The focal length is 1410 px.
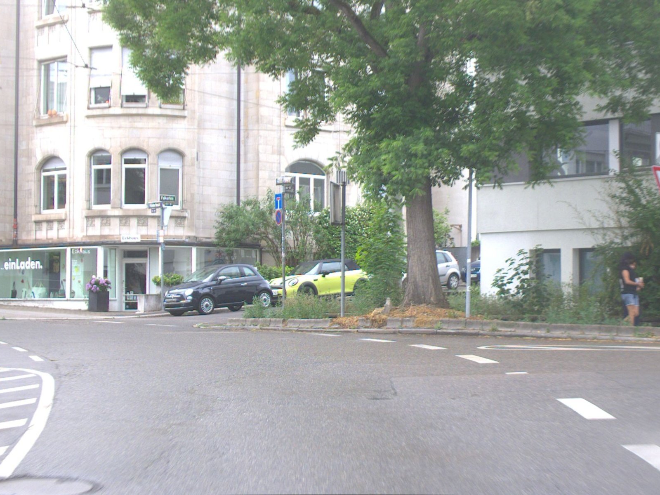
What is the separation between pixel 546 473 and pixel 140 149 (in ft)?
137

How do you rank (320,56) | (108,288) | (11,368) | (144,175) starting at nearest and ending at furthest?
(11,368) < (320,56) < (108,288) < (144,175)

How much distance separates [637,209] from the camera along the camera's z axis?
34314 millimetres

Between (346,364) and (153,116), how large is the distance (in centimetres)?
3287

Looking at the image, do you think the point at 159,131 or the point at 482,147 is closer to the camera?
the point at 482,147

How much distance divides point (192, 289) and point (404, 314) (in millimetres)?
15449

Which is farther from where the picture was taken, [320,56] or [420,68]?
[320,56]

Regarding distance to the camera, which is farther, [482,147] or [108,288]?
[108,288]

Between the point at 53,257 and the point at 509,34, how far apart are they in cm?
2966

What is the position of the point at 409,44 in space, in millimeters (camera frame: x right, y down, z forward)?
(1423, -3615, 25337)

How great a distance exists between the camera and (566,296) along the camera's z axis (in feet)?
107

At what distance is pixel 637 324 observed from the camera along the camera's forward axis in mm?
25956

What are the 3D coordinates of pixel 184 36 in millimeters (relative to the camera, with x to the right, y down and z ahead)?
(-3264, -4701, 31704)

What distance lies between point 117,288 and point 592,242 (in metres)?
19.1

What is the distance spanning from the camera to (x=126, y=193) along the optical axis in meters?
49.9

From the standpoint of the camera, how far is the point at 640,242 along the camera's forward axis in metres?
34.4

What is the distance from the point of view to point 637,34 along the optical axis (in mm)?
27626

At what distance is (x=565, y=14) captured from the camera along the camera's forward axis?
933 inches

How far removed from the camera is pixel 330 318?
29646 mm

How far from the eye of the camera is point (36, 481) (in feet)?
30.0

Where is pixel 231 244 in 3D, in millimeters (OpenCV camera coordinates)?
(-3497, -99, 50272)

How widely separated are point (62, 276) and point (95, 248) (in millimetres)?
4559

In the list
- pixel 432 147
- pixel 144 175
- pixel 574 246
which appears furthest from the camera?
pixel 144 175
